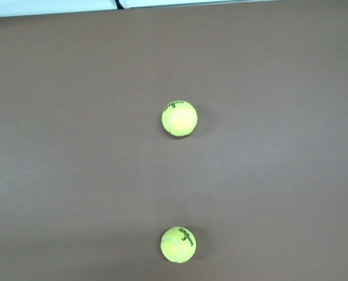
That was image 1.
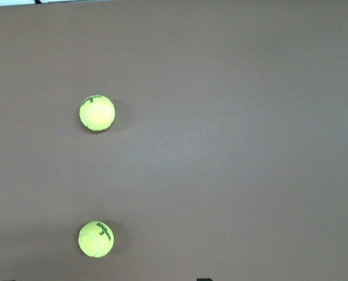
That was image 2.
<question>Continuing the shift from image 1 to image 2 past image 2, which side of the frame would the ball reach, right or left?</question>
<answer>Left</answer>
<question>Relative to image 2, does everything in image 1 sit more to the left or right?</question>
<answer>Right</answer>
